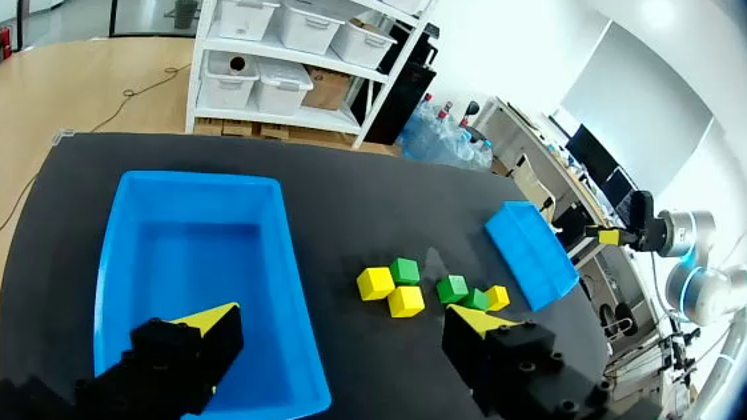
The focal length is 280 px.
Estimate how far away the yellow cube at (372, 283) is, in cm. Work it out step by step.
Real span ≈ 3.9 cm
Edges: (359, 285), (392, 281)
Apparent span = √((392 − 359)² + (285 − 281)²) = 33 px
Depth = focal length × real span ÷ apparent span = 280 × 3.9 ÷ 33 = 33.1 cm
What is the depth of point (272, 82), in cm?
130.8
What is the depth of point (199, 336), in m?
0.07
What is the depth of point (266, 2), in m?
1.02
